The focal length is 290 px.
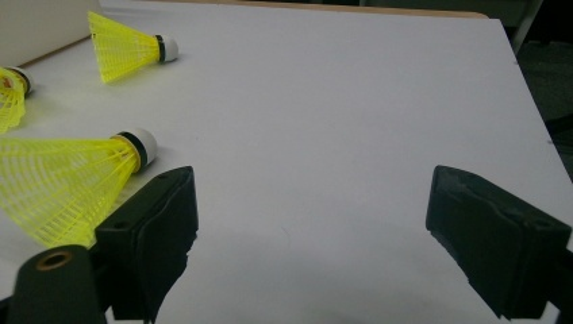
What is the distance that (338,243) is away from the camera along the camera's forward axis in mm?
149

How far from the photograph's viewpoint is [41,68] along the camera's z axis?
1.077ft

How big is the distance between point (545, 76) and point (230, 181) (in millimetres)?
2150

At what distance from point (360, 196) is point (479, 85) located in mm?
173

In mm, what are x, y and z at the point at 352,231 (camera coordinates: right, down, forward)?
(35, 37, 154)

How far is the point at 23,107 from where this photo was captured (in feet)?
0.855

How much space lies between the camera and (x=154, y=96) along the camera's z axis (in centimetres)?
26.9

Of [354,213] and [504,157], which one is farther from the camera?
[504,157]

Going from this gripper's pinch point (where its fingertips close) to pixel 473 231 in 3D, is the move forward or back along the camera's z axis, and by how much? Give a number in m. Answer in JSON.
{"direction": "back", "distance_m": 0.036}

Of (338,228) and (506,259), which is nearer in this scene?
(506,259)

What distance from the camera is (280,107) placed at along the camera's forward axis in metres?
0.244

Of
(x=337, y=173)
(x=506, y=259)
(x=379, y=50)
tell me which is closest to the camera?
(x=506, y=259)

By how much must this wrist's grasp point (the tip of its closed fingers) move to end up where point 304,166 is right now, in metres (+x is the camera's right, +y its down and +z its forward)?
(0.003, -0.003, 0.079)

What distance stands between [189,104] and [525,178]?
24.8 centimetres

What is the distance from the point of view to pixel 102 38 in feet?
0.912

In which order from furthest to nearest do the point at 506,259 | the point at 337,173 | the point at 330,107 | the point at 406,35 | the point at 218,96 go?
the point at 406,35 → the point at 218,96 → the point at 330,107 → the point at 337,173 → the point at 506,259

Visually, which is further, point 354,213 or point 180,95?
point 180,95

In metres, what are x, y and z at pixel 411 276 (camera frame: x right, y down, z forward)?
(0.058, 0.053, 0.135)

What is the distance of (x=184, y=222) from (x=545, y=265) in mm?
89

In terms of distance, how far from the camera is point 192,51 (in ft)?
1.121

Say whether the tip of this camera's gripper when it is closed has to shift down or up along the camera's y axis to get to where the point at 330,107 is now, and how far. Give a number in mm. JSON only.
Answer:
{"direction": "up", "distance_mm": 51}

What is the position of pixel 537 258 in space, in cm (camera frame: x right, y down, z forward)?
(5.3, 2.0, 6.2)

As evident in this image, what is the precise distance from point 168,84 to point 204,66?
0.148ft

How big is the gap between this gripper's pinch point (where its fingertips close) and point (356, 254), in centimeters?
5.6

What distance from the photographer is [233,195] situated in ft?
0.580

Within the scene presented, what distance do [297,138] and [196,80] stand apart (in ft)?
0.452

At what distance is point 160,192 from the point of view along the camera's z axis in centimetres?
7.9
